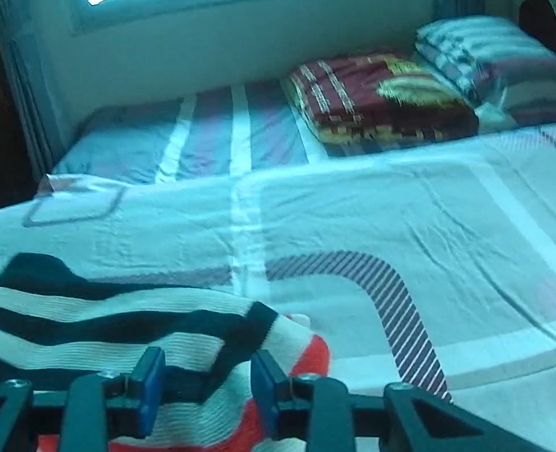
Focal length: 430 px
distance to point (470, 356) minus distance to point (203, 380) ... 1.6 in.
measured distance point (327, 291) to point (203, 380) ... 4.6 in.
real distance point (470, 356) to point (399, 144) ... 39.6 in.
